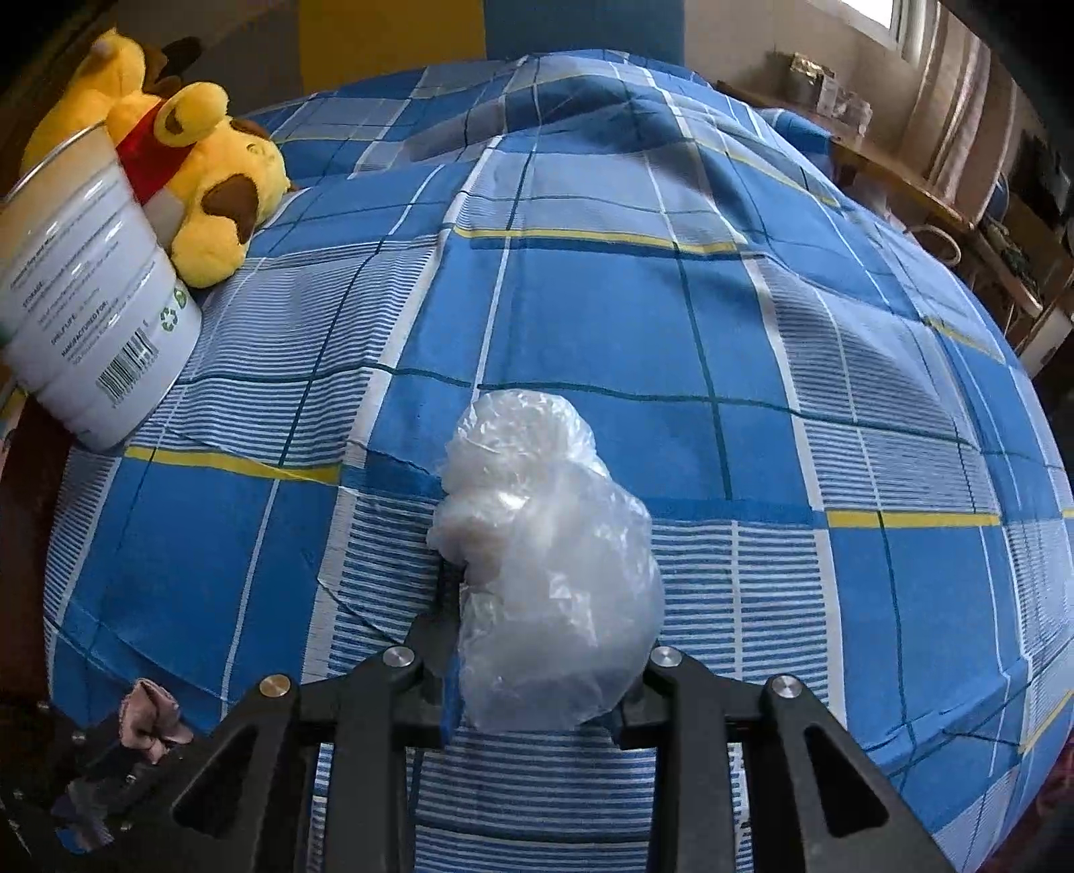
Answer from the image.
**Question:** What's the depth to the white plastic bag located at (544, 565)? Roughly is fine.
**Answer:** 8 cm

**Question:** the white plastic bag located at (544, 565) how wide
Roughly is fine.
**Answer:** 4 cm

